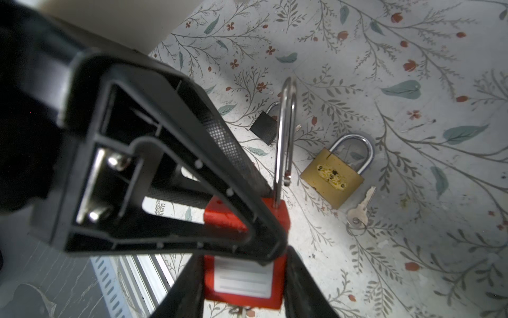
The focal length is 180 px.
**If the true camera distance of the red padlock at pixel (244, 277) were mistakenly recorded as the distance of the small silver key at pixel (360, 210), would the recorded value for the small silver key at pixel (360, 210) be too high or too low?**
too low

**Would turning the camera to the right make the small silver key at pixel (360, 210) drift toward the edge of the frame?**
no

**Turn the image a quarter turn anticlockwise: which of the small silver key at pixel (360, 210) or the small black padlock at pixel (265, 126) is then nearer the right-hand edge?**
the small silver key

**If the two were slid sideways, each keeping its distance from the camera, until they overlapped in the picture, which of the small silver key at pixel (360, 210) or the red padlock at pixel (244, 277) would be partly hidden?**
the small silver key

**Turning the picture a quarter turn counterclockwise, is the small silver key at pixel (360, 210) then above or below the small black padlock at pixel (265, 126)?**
above

